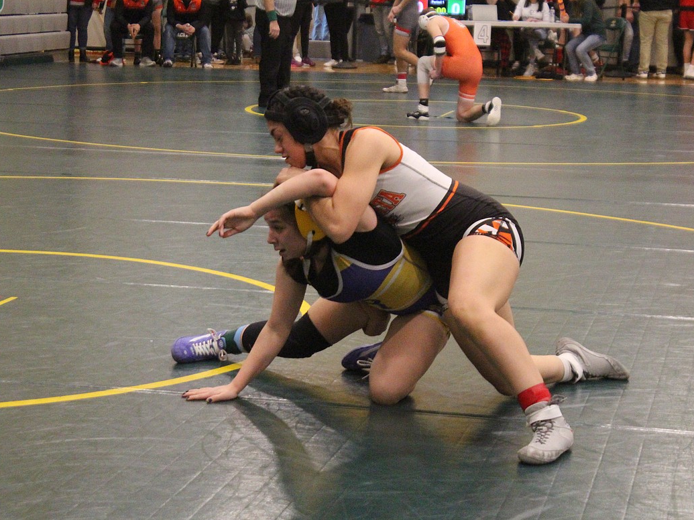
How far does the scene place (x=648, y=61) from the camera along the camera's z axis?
1664 cm

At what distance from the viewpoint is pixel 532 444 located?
9.35ft

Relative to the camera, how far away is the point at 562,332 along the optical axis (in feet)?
13.1

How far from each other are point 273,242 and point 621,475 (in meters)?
1.21

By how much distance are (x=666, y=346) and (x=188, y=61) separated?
15.6m

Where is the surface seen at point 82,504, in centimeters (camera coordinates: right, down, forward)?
(-65, 60, 254)

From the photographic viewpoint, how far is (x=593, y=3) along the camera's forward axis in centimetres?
1531

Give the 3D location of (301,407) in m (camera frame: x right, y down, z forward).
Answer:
(-0.14, 0.46, 3.26)

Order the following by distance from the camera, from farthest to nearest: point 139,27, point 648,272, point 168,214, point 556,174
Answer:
point 139,27, point 556,174, point 168,214, point 648,272

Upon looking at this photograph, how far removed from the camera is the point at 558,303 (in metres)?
4.37

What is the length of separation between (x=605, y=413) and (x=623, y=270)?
1.84 m

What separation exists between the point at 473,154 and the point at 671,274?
3808mm

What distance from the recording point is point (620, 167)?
8.14 metres

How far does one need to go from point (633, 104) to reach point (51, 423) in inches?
426

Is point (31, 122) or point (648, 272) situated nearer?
point (648, 272)

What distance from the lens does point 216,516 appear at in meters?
2.50

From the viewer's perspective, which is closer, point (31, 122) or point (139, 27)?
point (31, 122)

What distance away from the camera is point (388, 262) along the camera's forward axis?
322cm

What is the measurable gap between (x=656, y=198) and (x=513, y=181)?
1.01 metres

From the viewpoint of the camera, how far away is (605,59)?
17545 mm

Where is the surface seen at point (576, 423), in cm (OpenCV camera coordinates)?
(70, 49, 316)

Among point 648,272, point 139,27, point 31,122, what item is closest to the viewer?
point 648,272
